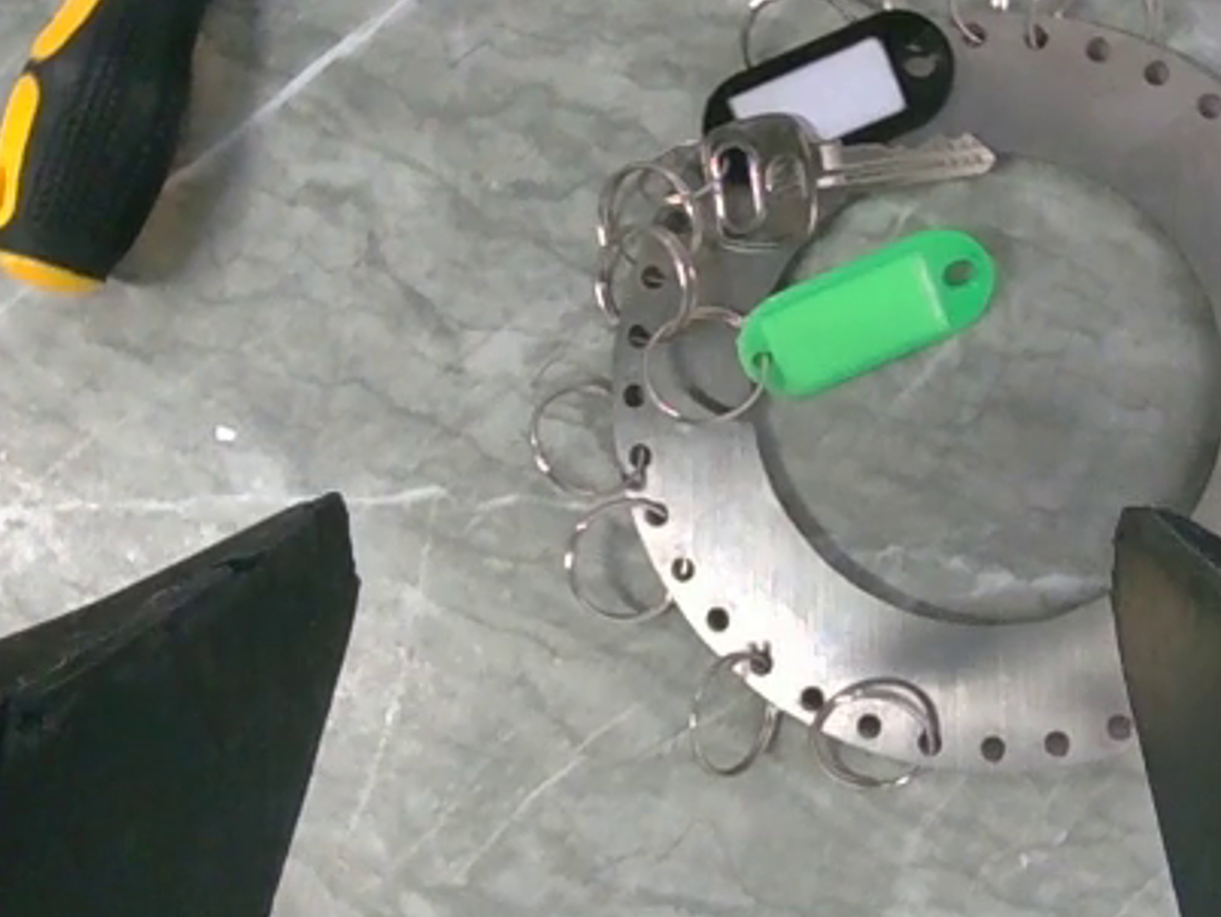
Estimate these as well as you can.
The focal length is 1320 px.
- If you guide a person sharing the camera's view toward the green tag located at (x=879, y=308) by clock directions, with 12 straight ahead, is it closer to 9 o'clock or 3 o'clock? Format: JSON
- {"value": "3 o'clock"}
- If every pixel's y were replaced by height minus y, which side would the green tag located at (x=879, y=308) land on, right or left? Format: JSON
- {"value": "right"}
